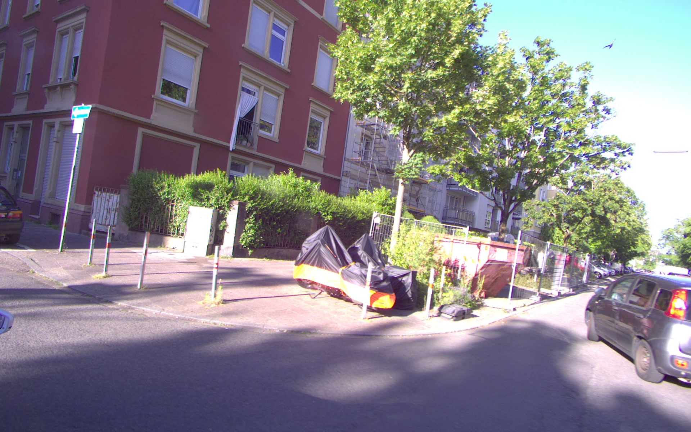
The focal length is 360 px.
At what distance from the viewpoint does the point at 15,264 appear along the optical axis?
6.89 metres

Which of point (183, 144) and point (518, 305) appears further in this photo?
point (183, 144)

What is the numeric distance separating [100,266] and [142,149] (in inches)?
243

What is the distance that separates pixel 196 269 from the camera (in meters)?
8.57

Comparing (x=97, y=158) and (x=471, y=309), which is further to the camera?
(x=97, y=158)

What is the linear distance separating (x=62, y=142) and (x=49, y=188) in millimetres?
1750

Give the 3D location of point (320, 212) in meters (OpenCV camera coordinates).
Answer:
(-0.96, -0.46, 12.91)

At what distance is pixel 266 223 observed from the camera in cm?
1138

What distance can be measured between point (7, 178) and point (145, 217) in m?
8.54

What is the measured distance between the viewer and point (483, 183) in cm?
1862

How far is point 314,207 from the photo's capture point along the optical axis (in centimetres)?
1281

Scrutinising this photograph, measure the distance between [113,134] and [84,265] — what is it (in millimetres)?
6026

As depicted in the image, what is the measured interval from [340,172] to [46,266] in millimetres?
14698

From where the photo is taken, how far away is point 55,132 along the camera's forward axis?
41.9 feet

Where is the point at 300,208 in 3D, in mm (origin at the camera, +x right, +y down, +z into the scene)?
(-1603, -576, 12249)

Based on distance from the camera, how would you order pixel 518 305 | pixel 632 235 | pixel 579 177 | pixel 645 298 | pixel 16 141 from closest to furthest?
pixel 645 298 → pixel 518 305 → pixel 16 141 → pixel 579 177 → pixel 632 235

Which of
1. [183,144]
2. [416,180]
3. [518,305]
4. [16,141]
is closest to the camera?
[416,180]

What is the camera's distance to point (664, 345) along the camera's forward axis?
4.73 m

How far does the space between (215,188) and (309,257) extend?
4493mm

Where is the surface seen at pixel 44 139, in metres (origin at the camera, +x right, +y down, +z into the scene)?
(-11.20, -3.05, 13.13)

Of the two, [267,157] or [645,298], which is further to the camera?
[267,157]

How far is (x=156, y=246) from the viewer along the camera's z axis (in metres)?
10.7

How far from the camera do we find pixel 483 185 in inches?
730
